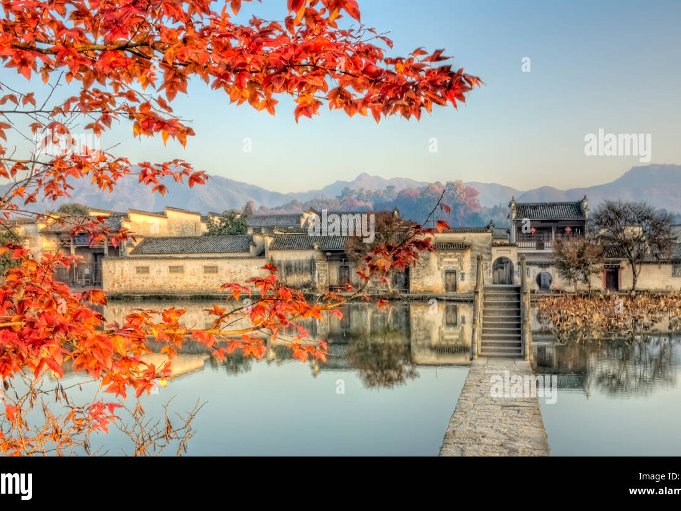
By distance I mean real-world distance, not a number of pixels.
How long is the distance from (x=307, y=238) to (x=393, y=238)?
258 inches

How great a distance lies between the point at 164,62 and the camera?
2397mm

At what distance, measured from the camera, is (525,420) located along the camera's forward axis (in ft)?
24.4

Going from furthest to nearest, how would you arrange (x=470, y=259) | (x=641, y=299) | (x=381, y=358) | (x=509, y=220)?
(x=509, y=220) > (x=470, y=259) > (x=641, y=299) > (x=381, y=358)

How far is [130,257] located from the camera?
33201 mm

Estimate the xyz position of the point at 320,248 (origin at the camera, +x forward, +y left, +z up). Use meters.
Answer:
(32.81, 1.20, 0.44)

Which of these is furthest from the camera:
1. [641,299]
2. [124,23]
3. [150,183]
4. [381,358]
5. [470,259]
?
[470,259]

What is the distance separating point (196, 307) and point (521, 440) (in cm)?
2153

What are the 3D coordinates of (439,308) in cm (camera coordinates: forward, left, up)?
(2523, -457, -245)

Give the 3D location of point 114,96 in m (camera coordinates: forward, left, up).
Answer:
(2.96, 1.22, 0.85)

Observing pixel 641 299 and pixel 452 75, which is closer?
pixel 452 75

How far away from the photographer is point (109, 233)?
4.13 meters

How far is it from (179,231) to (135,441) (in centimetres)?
3920

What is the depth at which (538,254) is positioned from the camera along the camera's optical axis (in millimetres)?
35705

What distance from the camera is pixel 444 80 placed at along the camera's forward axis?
7.85ft

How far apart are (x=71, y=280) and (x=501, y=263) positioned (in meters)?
27.6

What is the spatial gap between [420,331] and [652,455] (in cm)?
1088

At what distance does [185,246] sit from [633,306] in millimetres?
24535

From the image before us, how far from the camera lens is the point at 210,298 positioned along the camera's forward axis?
102ft

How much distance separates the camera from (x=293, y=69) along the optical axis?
2.38 metres

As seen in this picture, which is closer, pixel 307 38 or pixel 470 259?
pixel 307 38

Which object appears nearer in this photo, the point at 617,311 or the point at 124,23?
the point at 124,23

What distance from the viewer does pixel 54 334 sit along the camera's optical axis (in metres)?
2.23
